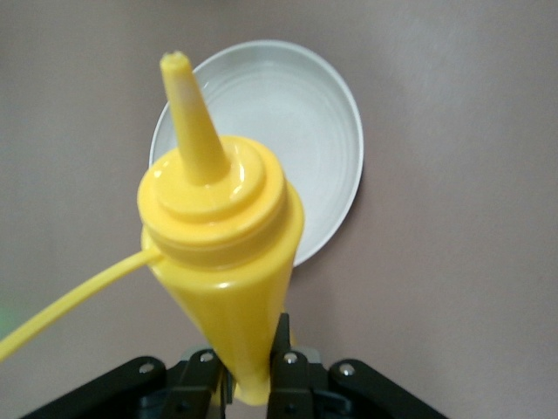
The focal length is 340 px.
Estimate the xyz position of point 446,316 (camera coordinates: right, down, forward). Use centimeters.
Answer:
(11.9, 7.6, 24.0)

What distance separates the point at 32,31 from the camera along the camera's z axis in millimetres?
443

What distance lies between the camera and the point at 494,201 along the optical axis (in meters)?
0.235

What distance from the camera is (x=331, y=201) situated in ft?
0.877

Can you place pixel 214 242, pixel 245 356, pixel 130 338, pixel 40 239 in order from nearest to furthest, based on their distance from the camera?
1. pixel 214 242
2. pixel 245 356
3. pixel 130 338
4. pixel 40 239

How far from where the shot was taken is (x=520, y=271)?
0.742 feet

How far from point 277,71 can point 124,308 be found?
0.280 m

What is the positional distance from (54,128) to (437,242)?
1.459 ft

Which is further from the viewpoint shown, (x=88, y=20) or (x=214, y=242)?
(x=88, y=20)

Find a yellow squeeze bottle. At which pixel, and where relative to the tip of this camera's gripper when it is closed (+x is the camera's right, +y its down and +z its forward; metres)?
[218, 235], offset (-0.003, -0.055, -0.091)

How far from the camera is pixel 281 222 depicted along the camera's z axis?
0.265ft

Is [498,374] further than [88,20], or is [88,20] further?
[88,20]

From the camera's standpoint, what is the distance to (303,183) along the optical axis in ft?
0.928

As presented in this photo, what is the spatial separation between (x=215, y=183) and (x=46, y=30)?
1.676 feet

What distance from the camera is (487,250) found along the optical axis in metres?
0.234

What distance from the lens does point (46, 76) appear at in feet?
1.394

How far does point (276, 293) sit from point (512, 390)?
0.223 m

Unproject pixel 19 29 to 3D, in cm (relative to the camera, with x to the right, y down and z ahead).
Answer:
(-35.3, -24.5, 45.3)
